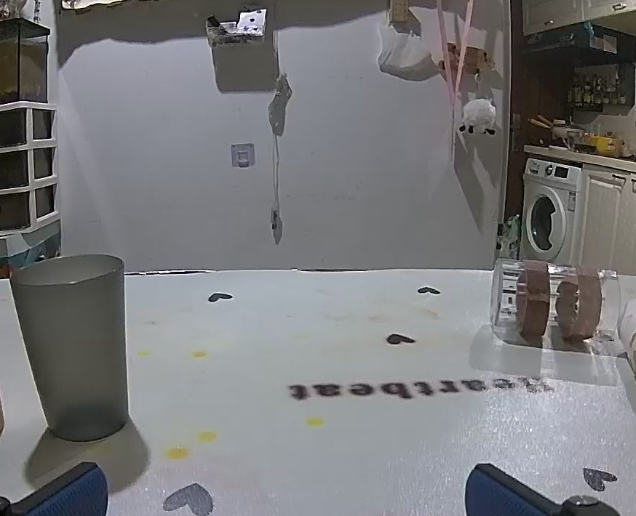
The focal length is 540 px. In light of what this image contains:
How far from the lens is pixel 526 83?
131.84 inches

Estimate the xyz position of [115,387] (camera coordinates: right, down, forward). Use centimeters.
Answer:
(-13.4, 8.3, 33.5)

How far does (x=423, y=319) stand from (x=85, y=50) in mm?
1080

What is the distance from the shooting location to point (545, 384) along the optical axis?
425mm

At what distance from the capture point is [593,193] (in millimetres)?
2543

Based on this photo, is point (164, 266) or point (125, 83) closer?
point (125, 83)

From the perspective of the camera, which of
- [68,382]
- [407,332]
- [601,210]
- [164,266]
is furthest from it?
[601,210]

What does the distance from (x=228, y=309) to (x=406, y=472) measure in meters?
0.321

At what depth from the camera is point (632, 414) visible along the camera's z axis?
369 mm

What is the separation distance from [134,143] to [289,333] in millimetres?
913

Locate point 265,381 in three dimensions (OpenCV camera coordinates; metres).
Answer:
(-0.041, 0.097, 0.419)

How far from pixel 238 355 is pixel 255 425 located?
0.117 meters

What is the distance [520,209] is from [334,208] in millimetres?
2395

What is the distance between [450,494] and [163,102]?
1168 millimetres

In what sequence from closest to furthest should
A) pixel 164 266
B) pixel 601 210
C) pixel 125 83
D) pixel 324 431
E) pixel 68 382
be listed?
pixel 68 382
pixel 324 431
pixel 125 83
pixel 164 266
pixel 601 210

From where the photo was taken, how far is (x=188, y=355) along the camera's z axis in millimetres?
462

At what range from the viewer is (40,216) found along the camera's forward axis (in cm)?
113.0

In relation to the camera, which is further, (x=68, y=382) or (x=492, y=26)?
(x=492, y=26)

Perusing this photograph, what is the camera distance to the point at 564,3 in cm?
274.6

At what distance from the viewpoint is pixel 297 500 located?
0.278m

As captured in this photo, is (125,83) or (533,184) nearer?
(125,83)

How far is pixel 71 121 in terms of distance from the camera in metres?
1.216

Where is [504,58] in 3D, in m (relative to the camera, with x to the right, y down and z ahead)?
(0.478, -0.526, 1.279)
